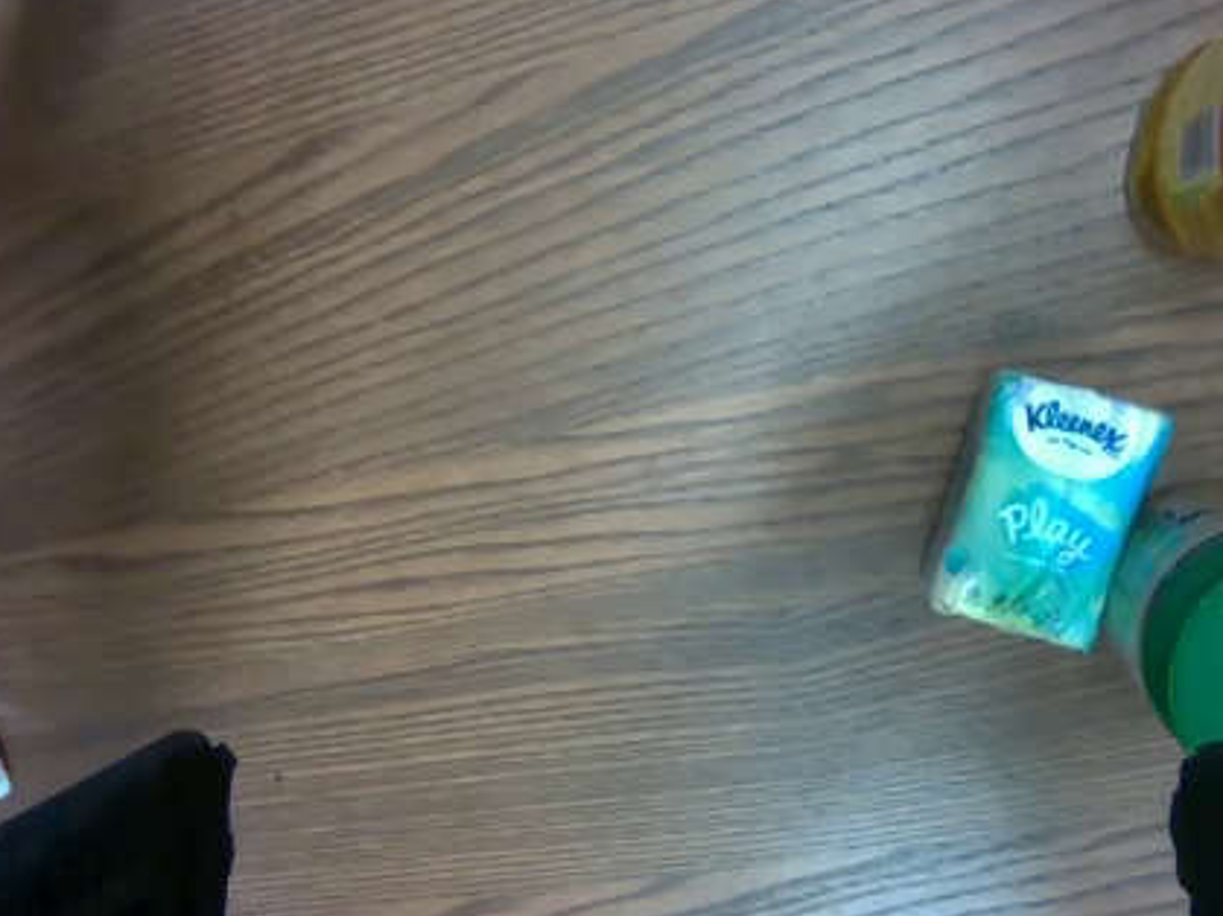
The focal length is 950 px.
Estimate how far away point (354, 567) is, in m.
0.34
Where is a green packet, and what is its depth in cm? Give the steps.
Location: (1061, 456)
Edge pixels: (1004, 627), (1083, 389)
Span in the image = √((1083 − 1004)² + (627 − 389)²) = 251 px
Actual span ≈ 7.3 cm
Distance = focal length × actual span / span in the image = 950 × 7.3 / 251 = 27.6 cm
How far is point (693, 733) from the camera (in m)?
0.33
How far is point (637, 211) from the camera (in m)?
0.31
